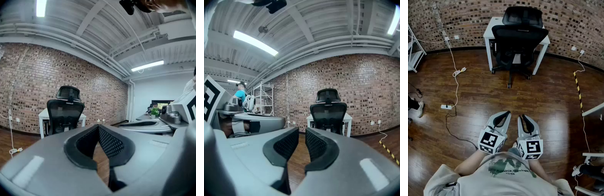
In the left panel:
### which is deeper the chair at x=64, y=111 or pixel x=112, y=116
pixel x=112, y=116

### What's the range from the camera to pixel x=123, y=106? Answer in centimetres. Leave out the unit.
299.1

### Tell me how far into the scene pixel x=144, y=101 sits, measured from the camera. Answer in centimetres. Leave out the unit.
247.3

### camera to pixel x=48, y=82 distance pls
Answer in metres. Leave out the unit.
1.078

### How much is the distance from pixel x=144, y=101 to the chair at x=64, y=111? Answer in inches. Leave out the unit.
130.9

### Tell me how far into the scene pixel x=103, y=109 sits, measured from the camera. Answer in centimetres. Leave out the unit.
211.8

